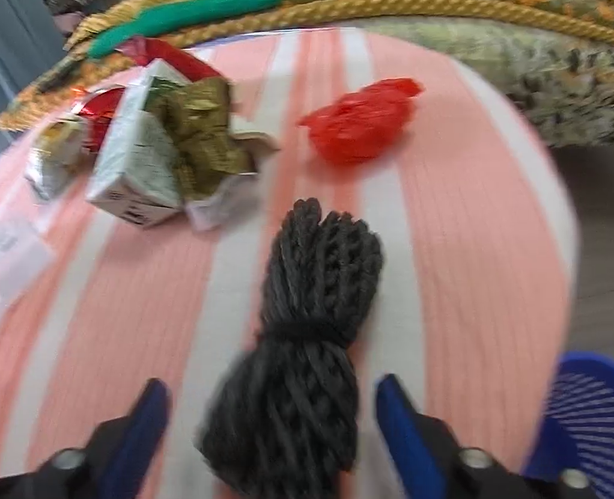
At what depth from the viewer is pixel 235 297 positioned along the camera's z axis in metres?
0.182

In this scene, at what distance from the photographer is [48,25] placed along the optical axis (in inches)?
50.50

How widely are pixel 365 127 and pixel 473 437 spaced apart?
0.581ft

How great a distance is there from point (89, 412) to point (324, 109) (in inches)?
8.71

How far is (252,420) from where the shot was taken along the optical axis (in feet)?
0.341

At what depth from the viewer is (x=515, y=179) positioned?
8.28 inches

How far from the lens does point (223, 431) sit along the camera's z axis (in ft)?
0.341

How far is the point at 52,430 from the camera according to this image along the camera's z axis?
0.141m

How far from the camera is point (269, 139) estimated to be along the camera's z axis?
9.89 inches

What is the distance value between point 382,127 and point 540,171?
0.375ft

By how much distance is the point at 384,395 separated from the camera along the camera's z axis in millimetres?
106

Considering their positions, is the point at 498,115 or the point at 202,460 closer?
the point at 202,460

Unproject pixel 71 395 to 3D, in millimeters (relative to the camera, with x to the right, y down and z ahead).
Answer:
(-123, 74, 154)

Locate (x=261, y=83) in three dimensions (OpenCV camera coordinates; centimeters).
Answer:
(-4.2, -16.8, 34.5)

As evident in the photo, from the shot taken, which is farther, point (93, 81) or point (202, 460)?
point (93, 81)

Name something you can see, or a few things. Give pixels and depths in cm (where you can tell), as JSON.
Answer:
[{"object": "blue slotted plastic basket", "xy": [599, 439]}, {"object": "crumpled red plastic bag", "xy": [360, 120], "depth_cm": 21.6}]

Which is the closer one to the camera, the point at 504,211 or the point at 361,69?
the point at 504,211

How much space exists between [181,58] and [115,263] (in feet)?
0.649
